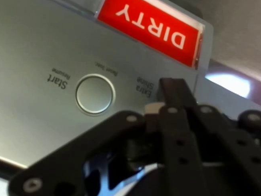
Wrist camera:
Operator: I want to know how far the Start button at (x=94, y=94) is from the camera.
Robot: 16.5 cm.
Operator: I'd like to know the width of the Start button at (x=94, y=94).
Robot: 2.2 cm.
